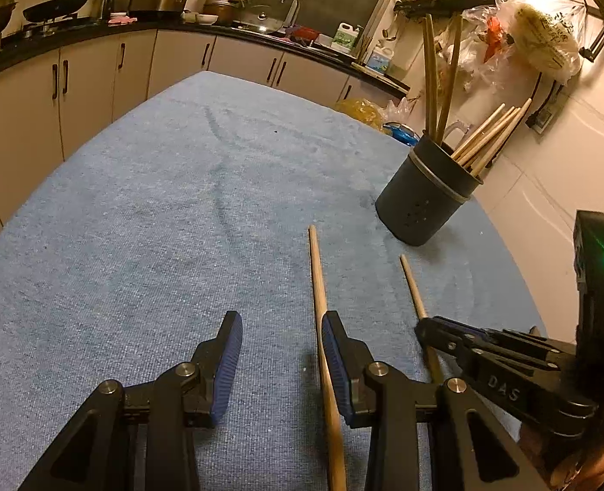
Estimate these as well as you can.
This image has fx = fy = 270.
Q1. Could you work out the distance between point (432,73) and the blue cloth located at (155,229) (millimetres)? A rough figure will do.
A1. Approximately 258 millimeters.

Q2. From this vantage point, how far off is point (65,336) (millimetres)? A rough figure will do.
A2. Approximately 85 millimeters.

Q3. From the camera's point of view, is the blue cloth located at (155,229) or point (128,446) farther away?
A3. The blue cloth located at (155,229).

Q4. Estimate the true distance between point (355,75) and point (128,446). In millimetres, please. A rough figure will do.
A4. Approximately 1513 millimeters.

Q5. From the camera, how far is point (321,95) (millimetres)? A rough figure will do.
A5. Approximately 1258 millimeters.

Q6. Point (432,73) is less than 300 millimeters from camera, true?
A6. Yes.

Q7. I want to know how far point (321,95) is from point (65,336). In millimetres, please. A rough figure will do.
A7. Approximately 1466 millimeters.

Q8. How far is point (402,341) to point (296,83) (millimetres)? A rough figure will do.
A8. Approximately 1391 millimeters.

